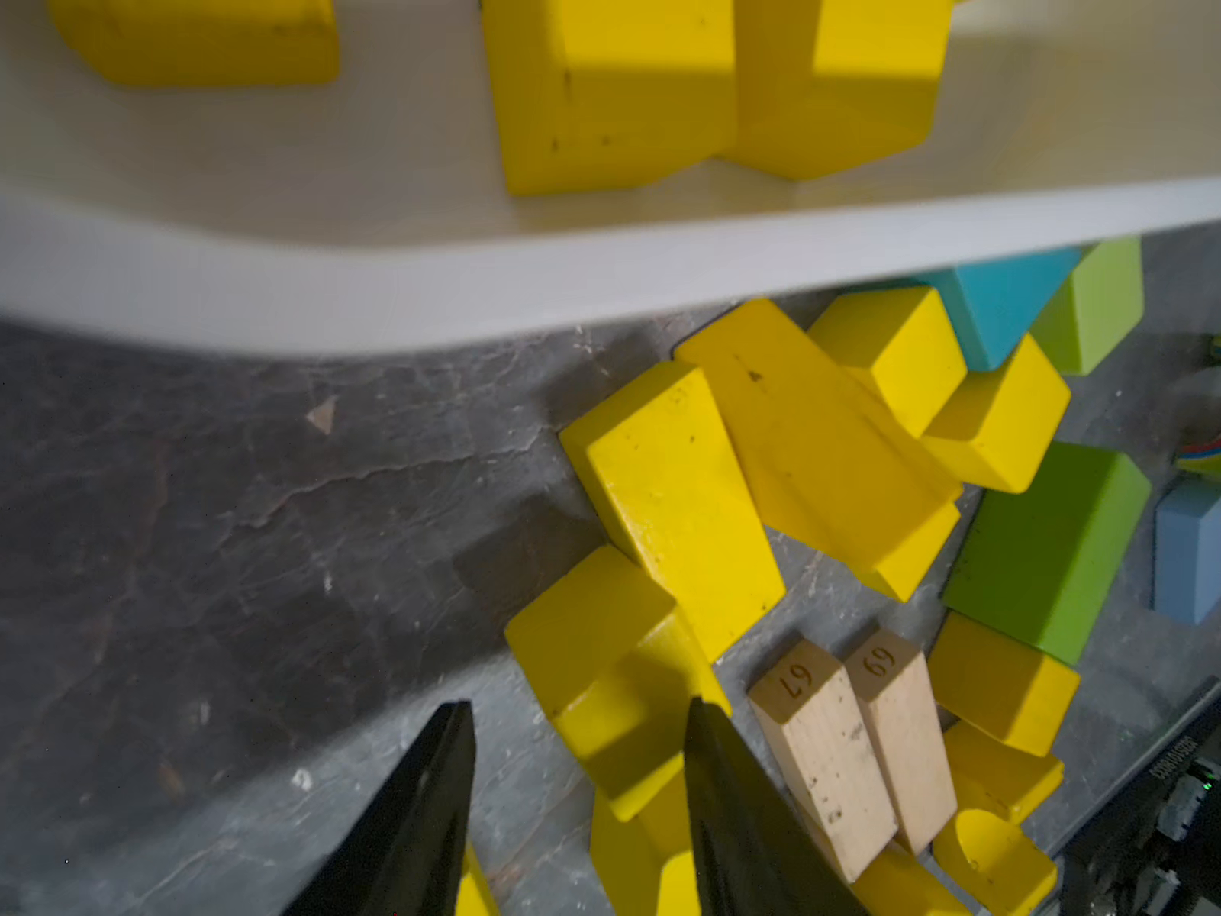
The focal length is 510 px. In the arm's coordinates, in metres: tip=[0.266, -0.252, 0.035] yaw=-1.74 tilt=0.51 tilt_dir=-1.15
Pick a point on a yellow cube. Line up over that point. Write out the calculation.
Yellow cube: pixel (605, 646)
Going straight down, the gripper lands at: (574, 734)
Offset right in the image ~ 0.005 m
Offset up in the image ~ 0.017 m
Image right, in the arm's axes = (cos(yaw), sin(yaw)) = (cos(-1.74), sin(-1.74)) = (-0.168, -0.986)
Image up, in the arm's axes = (-sin(yaw), cos(yaw)) = (0.986, -0.168)
Move = offset right * image right + offset up * image up = 0.005 * (-0.168, -0.986) + 0.017 * (0.986, -0.168) = (0.016, -0.008) m
Goal = tip + move = (0.266, -0.252) + (0.016, -0.008) = (0.282, -0.260) m
Distance to move = sqrt(0.016**2 + (-0.008)**2) = 0.018 m
Lined up before moving (within 0.02 m)? 0.018 < 0.02, so yes
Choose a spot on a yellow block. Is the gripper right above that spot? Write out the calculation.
Yellow block: pixel (148, 43)
Going straight down, the gripper lands at: (574, 734)
Offset right in the image ~ -0.052 m
Offset up in the image ~ 0.100 m
Image right, in the arm's axes = (cos(yaw), sin(yaw)) = (cos(-1.74), sin(-1.74)) = (-0.168, -0.986)
Image up, in the arm's axes = (-sin(yaw), cos(yaw)) = (0.986, -0.168)
Move = offset right * image right + offset up * image up = -0.052 * (-0.168, -0.986) + 0.100 * (0.986, -0.168) = (0.107, 0.034) m
Goal = tip + move = (0.266, -0.252) + (0.107, 0.034) = (0.373, -0.218) m
Distance to move = sqrt(0.107**2 + 0.034**2) = 0.112 m
Lined up (within 0.02 m)? 0.112 >= 0.02, so no
